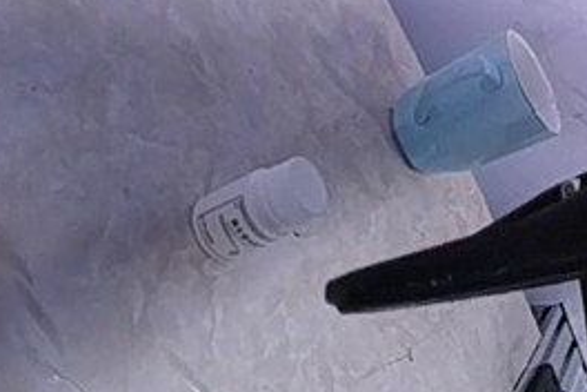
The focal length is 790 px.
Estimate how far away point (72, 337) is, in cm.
30.4
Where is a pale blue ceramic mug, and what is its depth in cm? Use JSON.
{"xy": [485, 105], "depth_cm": 50.7}
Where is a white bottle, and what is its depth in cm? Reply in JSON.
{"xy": [270, 206], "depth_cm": 34.9}
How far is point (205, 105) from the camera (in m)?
0.420
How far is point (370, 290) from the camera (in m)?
0.125
